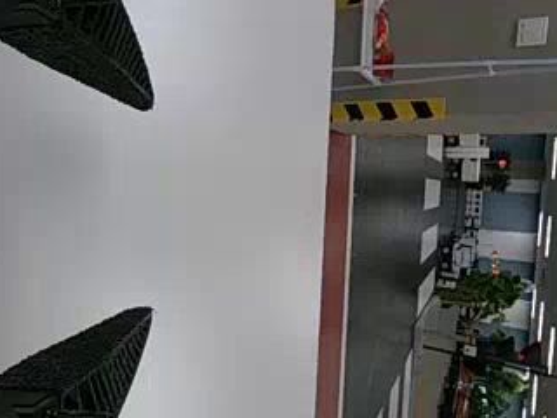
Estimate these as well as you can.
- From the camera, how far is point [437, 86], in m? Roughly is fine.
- 1.9 m
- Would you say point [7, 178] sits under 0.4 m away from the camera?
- Yes
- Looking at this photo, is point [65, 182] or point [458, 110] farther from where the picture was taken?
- Point [458, 110]
